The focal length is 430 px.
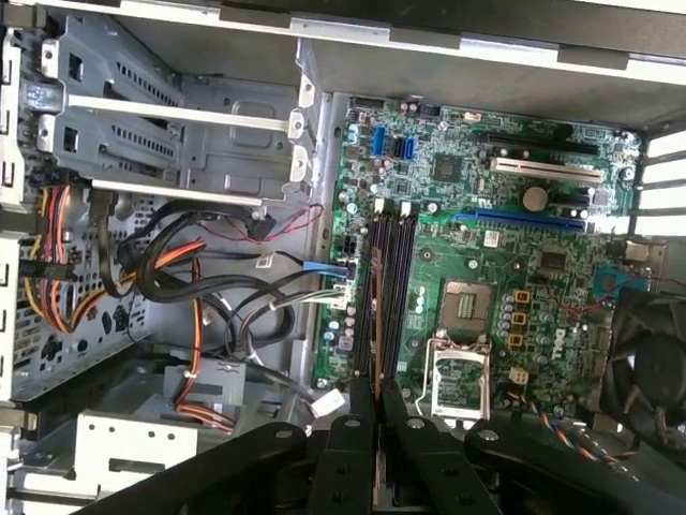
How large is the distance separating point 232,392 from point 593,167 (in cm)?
33.6

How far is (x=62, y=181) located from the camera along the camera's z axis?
20.7 cm

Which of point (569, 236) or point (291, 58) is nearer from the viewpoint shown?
point (291, 58)

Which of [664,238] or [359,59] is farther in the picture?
[664,238]

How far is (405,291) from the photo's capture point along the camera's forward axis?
13.56 inches

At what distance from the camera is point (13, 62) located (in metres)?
0.186

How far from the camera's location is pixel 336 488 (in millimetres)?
80

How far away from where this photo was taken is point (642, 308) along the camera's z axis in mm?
277

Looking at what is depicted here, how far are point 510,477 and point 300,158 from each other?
15.5 centimetres

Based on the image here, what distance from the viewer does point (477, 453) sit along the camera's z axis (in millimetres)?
101

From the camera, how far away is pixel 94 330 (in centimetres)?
28.7

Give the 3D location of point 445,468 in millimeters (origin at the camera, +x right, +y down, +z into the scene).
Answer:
(21, 43, 88)

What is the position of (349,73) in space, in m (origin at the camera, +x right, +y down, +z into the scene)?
(0.004, -0.134, 0.299)

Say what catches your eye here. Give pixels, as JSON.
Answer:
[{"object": "ram", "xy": [375, 311]}]

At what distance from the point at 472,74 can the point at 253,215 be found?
0.561 ft

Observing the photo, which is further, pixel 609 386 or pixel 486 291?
pixel 486 291

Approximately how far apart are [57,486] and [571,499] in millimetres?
240

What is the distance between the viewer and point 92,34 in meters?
0.218
